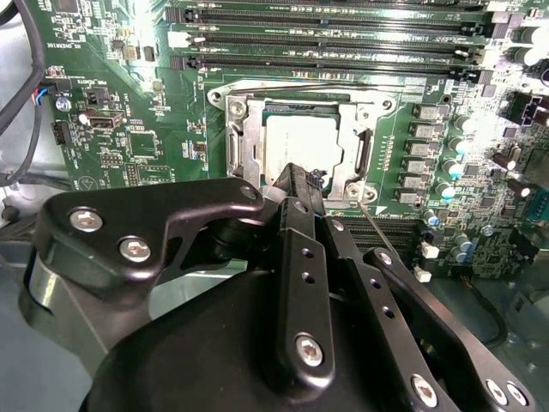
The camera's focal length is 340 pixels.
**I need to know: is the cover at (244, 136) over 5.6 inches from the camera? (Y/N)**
Y

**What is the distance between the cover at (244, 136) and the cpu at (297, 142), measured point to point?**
1.2 inches

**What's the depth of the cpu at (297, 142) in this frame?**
7.5 inches

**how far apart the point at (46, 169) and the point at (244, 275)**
8.2 inches

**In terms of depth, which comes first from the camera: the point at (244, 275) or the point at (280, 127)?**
The point at (244, 275)

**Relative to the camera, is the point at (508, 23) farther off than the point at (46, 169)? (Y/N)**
N

